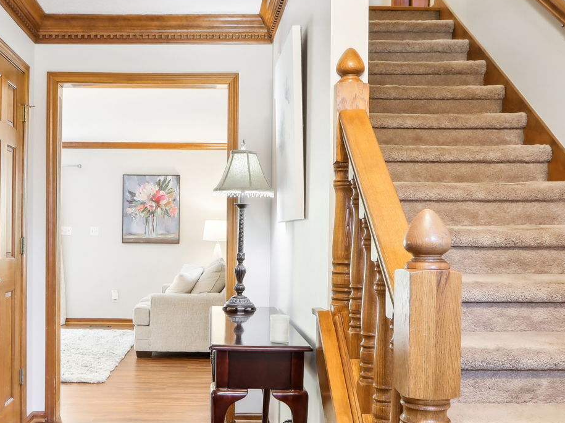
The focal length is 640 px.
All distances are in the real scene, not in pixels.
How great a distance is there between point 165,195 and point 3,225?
5.05m

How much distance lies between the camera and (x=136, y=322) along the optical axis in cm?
599

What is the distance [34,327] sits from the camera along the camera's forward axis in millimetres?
3783

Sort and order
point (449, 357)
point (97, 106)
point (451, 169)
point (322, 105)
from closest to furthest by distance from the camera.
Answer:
1. point (449, 357)
2. point (322, 105)
3. point (451, 169)
4. point (97, 106)

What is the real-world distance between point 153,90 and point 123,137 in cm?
228

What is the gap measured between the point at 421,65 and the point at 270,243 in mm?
1376

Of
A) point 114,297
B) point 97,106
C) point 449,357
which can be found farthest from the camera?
point 114,297

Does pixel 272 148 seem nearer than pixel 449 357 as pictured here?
No

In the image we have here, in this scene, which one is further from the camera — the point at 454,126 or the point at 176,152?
the point at 176,152

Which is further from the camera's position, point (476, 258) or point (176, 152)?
point (176, 152)

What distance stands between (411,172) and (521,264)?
0.61m

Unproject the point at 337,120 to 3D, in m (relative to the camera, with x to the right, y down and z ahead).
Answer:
(0.15, -0.26, 1.90)

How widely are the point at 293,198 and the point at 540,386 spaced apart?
1.17 m

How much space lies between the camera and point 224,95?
599cm

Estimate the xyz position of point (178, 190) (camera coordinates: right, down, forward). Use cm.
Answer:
(-140, -28, 837)

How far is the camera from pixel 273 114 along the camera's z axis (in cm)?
401

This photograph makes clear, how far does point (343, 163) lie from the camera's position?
184 cm

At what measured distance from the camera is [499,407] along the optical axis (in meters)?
1.80

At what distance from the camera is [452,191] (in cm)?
253

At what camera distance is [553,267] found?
2.36 meters

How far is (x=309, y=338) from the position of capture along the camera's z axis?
7.58 ft

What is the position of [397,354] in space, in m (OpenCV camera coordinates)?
(0.20, 0.25, 1.14)

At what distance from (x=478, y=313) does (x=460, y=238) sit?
32 centimetres
